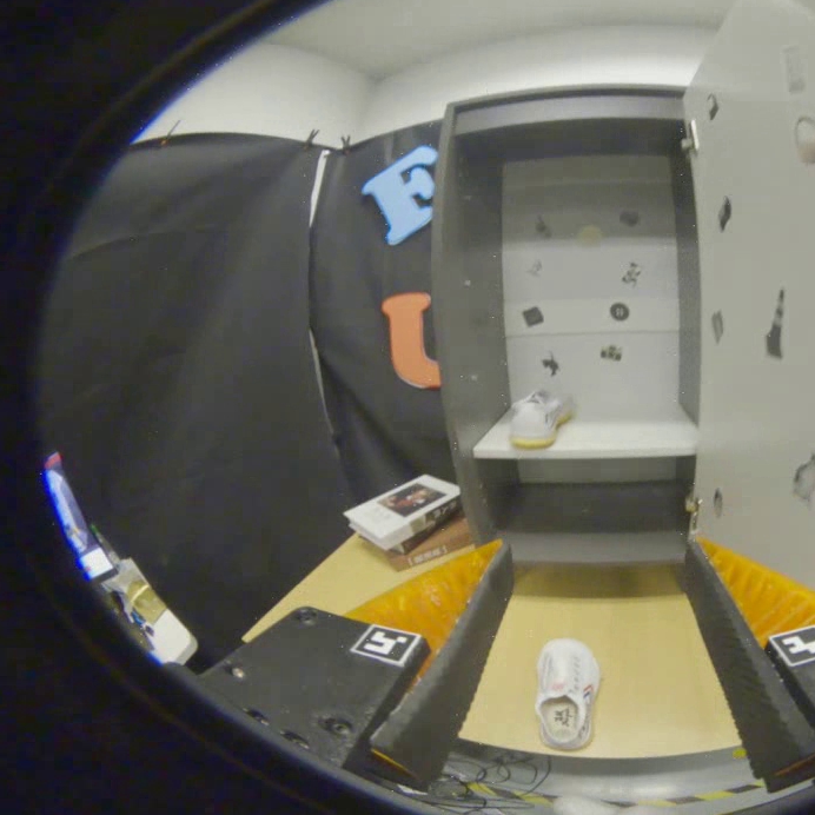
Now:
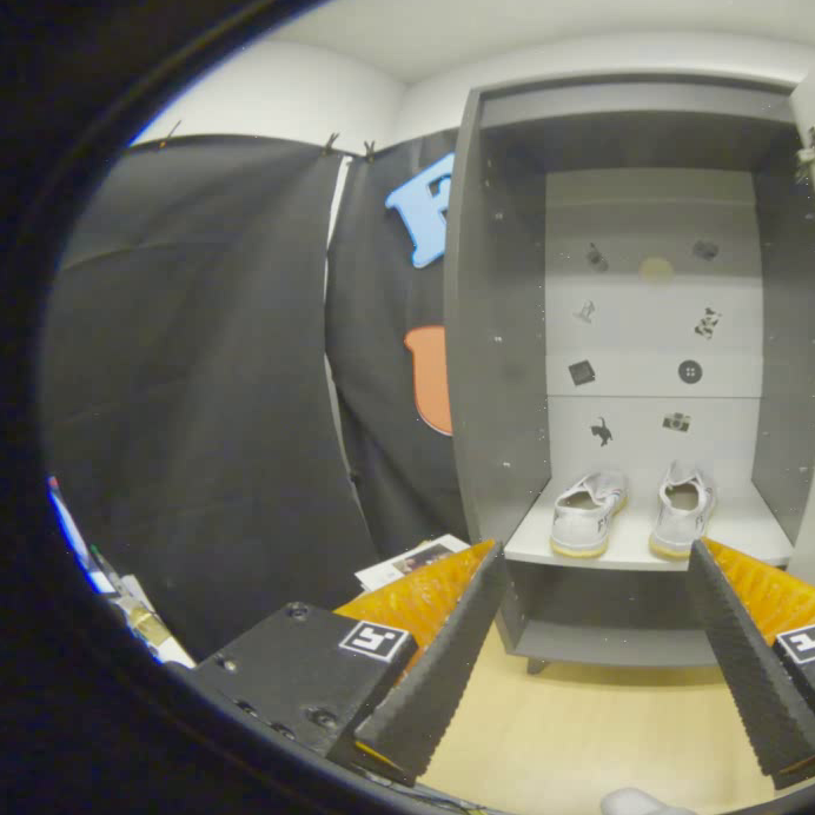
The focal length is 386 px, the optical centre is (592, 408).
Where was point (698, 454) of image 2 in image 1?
[630, 377]
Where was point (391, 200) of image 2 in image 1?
[367, 188]
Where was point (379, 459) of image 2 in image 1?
[360, 415]
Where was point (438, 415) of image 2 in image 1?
[412, 371]
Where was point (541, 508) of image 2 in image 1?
[502, 424]
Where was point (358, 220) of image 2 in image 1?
[337, 206]
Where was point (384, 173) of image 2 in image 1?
[359, 164]
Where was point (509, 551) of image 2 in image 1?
[477, 450]
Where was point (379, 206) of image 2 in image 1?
[356, 193]
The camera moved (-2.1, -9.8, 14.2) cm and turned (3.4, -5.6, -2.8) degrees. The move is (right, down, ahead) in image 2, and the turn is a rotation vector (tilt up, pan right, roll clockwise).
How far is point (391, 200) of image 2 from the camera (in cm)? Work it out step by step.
Same point in image 1: (367, 188)
Lens distortion: too large to triangulate
Depth by eye ≈ 75.3 cm
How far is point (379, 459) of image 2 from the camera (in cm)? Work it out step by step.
Same point in image 1: (360, 415)
Lens distortion: too large to triangulate
Depth by eye ≈ 86.9 cm
